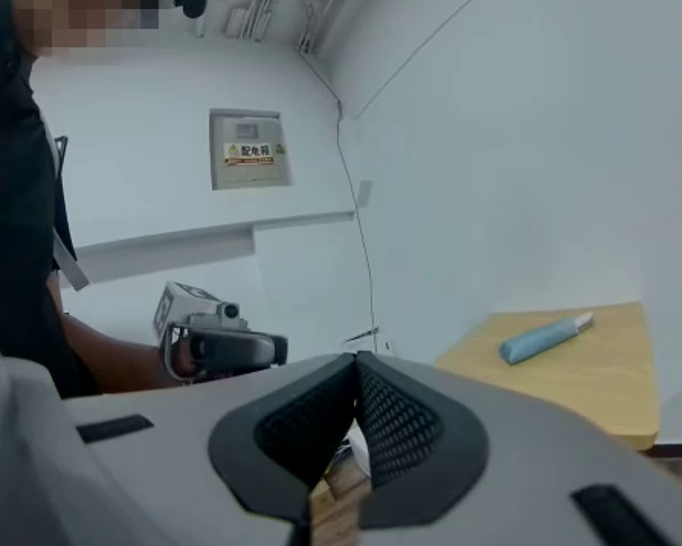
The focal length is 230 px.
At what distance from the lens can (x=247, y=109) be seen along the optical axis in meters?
1.21

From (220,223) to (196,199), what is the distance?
188 mm

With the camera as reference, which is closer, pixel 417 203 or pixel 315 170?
pixel 417 203

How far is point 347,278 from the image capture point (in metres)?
1.44

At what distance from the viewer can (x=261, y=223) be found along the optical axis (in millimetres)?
1238

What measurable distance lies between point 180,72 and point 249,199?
1063 millimetres

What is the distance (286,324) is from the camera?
1.27 metres

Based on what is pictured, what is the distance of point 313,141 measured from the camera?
54.57 inches

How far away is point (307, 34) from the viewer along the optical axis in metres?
1.26

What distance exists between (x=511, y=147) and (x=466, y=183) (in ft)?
0.83

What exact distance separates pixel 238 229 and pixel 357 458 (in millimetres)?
1413

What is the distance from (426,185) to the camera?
3.480 ft

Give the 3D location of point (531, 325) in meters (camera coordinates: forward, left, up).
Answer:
(0.654, -0.660, -0.205)

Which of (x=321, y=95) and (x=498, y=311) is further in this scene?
(x=321, y=95)

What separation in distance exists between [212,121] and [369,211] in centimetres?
116.9

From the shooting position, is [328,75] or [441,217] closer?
[441,217]

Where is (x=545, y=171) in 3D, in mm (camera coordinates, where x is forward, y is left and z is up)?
(585, -725, 345)

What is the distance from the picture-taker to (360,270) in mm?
1486

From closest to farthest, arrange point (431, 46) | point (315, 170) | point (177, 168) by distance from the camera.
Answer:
point (431, 46) → point (177, 168) → point (315, 170)

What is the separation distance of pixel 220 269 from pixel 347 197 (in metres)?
0.88

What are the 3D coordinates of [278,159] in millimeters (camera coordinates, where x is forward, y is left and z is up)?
(1310, 401, 697)

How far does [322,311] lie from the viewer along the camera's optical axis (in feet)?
4.47

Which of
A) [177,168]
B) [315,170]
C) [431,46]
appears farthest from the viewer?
[315,170]
